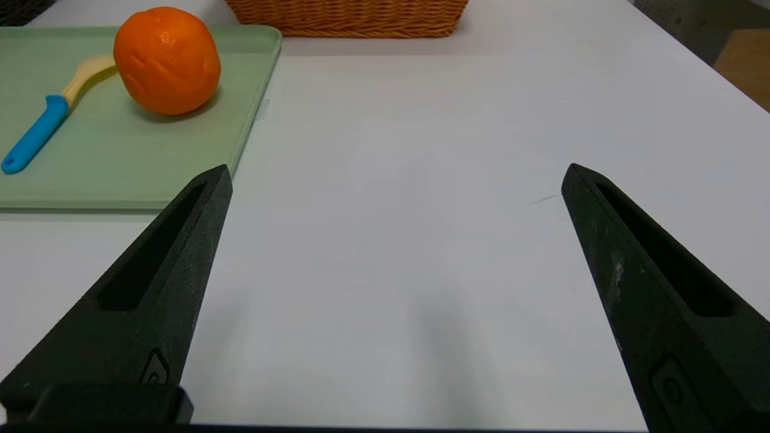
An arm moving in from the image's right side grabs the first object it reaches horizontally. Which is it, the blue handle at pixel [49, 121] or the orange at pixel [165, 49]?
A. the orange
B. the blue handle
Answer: A
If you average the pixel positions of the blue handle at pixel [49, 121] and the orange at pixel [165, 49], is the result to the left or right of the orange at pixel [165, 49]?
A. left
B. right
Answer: A
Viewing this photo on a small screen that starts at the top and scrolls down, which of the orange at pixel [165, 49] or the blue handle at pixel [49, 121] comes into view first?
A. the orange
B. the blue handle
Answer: A
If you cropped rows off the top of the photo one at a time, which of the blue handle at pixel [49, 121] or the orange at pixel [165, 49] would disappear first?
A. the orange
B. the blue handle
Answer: A
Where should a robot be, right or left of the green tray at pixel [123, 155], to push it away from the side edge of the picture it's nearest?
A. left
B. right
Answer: A
